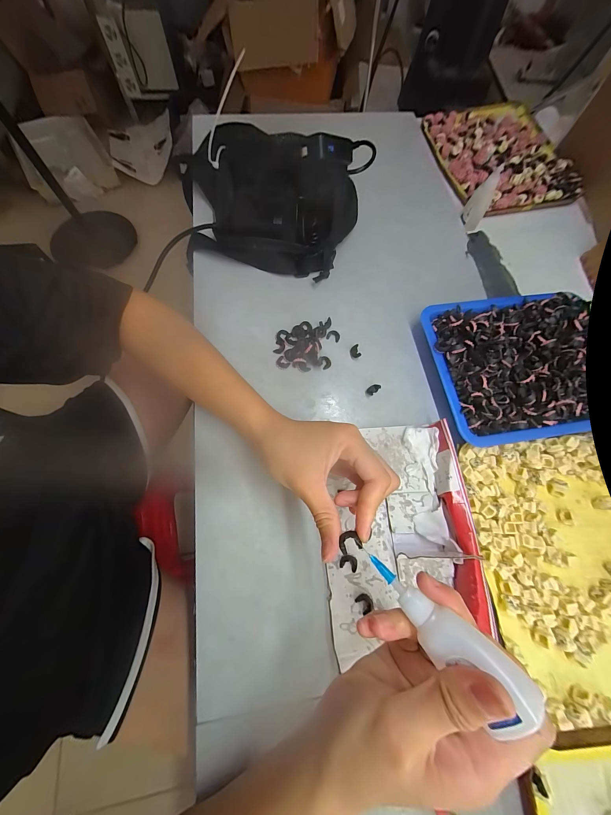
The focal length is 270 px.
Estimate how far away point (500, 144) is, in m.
0.443
